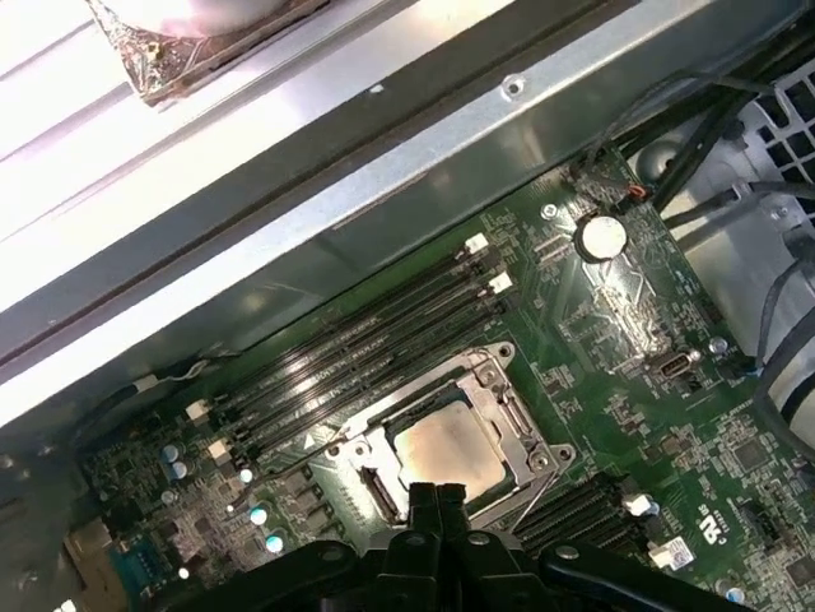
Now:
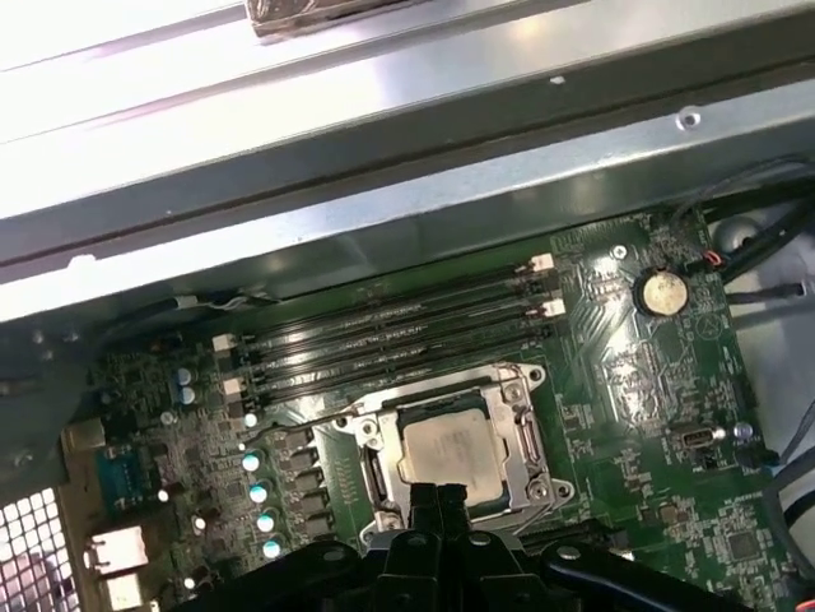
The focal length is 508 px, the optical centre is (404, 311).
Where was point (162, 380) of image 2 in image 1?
[153, 462]
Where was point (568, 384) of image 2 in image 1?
[539, 350]
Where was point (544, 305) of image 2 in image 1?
[490, 283]
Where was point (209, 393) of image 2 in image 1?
[201, 461]
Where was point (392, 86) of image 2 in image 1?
[292, 115]
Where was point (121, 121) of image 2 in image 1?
[45, 226]
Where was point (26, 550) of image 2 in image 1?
out of view
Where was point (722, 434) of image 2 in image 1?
[697, 355]
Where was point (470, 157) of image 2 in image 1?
[317, 185]
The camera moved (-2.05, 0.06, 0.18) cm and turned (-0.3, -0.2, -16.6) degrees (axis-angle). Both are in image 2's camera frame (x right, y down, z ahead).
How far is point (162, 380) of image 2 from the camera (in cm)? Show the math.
Same point in image 1: (153, 462)
Lens distortion: small
Without the rotation = (153, 462) rotated by (0.3, 0.2, 16.6) degrees = (123, 381)
Parallax in x = 123 - 162 = -39 px
Pixels from centre = 123 - 404 = -281 px
Depth = (focal length × move right - pixels from centre × move ahead) / parallax = (508 × (-2.05) - (-281) × 0.18) / (-39) = (-1041.4 - (-50.58)) / (-39) = -990.82 / (-39) = 25.4 cm
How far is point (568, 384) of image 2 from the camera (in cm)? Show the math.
Same point in image 1: (539, 350)
Lens distortion: small
Without the rotation = (539, 350) rotated by (0.3, 0.2, 16.6) degrees = (524, 385)
Parallax in x = 524 - 568 = -44 px
Pixels from centre = 524 - 404 = 120 px
Depth = (focal length × move right - pixels from centre × move ahead) / parallax = (508 × (-2.05) - 120 × 0.18) / (-44) = (-1041.4 - 21.6) / (-44) = -1063 / (-44) = 24.2 cm
